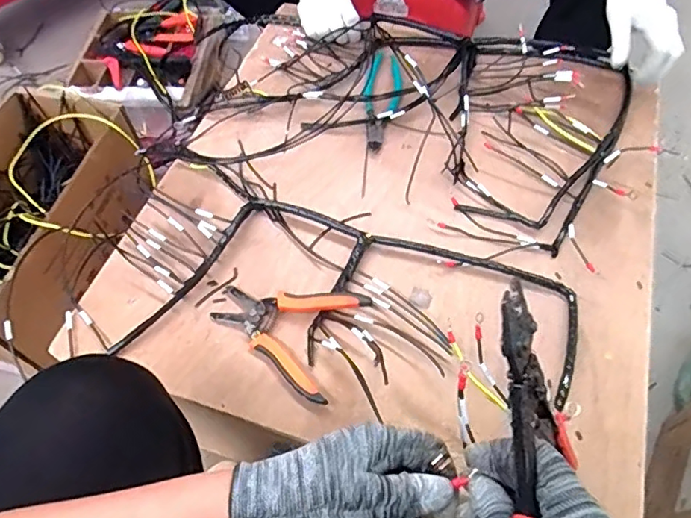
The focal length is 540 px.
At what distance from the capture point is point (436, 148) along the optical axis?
69.0 cm

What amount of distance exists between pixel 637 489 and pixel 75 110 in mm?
899

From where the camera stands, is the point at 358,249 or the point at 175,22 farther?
the point at 175,22

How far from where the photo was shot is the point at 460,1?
1.005 meters

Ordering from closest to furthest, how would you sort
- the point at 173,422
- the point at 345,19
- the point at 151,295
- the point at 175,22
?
the point at 173,422
the point at 151,295
the point at 345,19
the point at 175,22

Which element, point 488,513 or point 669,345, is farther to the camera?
point 669,345

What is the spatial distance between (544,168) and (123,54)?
2.919 ft

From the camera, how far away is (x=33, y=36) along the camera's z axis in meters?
1.314

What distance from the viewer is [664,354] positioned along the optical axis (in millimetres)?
865

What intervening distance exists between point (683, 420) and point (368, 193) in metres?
0.543

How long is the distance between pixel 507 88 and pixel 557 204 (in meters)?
0.194

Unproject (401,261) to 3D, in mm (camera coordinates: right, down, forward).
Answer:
(65, 3, 618)

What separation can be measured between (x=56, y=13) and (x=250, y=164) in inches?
38.68

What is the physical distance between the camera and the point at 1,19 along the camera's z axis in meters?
1.255

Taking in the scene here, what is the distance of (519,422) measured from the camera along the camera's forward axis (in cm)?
28.7

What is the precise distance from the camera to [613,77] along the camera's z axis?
0.765 m

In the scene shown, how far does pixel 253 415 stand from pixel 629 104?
63.5 cm

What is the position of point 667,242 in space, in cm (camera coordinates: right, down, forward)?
(57.7, -2.9, 96.7)

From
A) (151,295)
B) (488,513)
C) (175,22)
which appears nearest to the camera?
(488,513)

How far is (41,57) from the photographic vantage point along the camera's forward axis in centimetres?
128.8

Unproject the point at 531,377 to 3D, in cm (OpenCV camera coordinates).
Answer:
(10.2, 6.5, 29.5)

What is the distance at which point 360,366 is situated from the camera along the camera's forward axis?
55.9 centimetres

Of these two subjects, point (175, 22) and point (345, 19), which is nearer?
point (345, 19)
